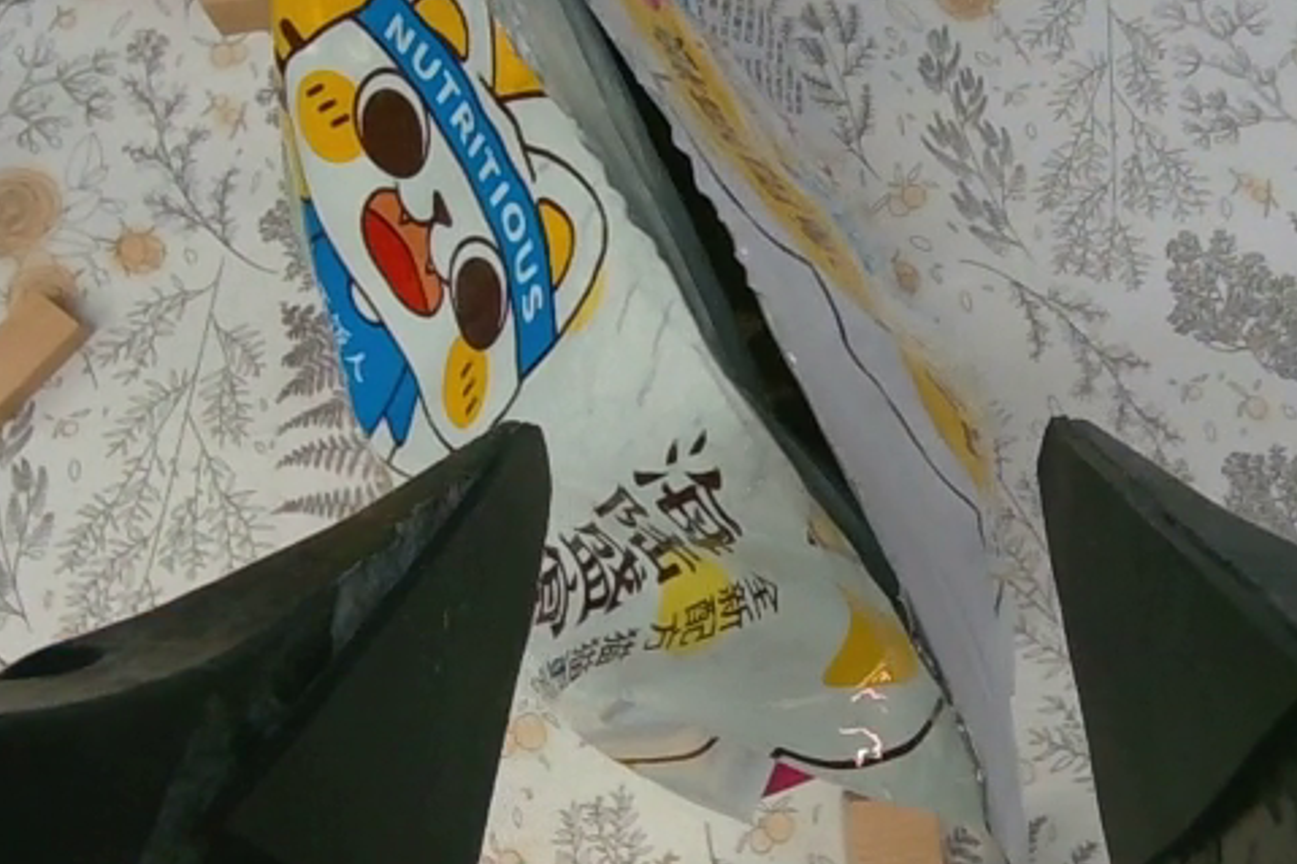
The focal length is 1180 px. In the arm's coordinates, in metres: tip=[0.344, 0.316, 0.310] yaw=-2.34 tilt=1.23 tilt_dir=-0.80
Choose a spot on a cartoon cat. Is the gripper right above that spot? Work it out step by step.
Cartoon cat: pixel (448, 212)
Where the gripper would land: (771, 537)
Error right in the picture ~ -0.075 m
Error up in the picture ~ 0.080 m
Picture right, in the arm's axes = (cos(yaw), sin(yaw)) = (cos(-2.34), sin(-2.34)) = (-0.696, -0.718)
Picture up, in the arm's axes = (-sin(yaw), cos(yaw)) = (0.718, -0.696)
Move = error right * picture right + error up * picture up = -0.075 * (-0.696, -0.718) + 0.080 * (0.718, -0.696) = (0.110, -0.002) m
Target = tip + move = (0.344, 0.316) + (0.110, -0.002) = (0.454, 0.314) m
Length of the move = sqrt(0.110**2 + (-0.002)**2) = 0.110 m
Lined up (within 0.02 m)? 0.110 >= 0.02, so no
